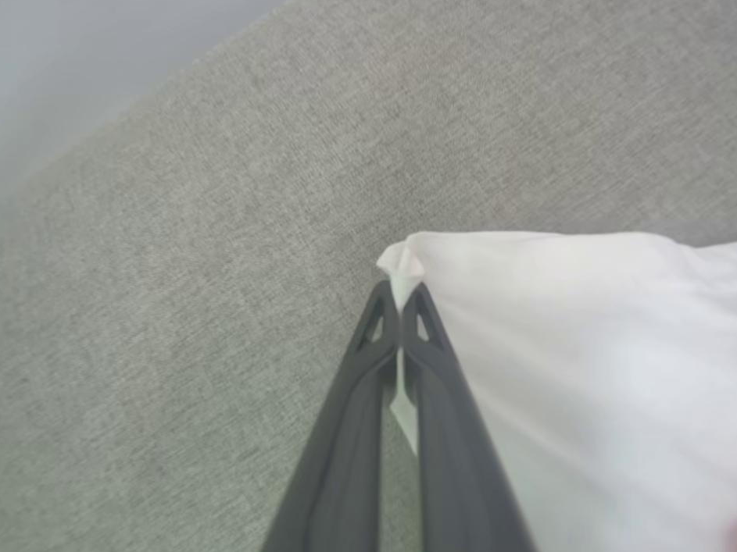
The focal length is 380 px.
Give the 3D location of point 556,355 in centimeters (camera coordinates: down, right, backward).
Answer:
(2.4, 5.7, -11.2)

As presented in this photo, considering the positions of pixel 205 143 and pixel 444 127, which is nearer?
pixel 444 127

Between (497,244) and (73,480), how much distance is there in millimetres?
166

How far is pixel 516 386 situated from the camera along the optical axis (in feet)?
0.375

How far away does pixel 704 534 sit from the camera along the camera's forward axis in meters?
0.095

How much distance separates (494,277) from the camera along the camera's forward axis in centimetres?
11.8

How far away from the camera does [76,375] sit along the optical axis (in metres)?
0.149

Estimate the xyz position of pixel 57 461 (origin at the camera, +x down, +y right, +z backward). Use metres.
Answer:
(0.065, -0.109, -0.144)

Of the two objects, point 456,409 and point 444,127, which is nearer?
point 456,409

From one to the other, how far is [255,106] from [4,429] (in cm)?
15.4

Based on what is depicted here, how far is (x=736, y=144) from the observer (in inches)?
4.38

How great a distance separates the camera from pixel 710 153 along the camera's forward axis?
0.113 metres

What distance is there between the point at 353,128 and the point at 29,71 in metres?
0.288

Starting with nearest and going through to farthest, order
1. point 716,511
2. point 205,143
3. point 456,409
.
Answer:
1. point 456,409
2. point 716,511
3. point 205,143

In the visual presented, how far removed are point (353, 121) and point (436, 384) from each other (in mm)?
109

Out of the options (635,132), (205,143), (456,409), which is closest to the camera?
(456,409)

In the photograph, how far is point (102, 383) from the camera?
14.5 centimetres

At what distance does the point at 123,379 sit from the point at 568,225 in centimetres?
16.2

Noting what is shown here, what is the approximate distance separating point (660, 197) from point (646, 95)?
0.128ft

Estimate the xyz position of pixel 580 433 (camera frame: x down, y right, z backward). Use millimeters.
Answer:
(47, 63, -107)

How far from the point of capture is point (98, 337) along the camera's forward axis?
15.0 cm

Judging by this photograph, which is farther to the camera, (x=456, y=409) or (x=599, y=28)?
(x=599, y=28)

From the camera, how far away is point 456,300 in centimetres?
12.0
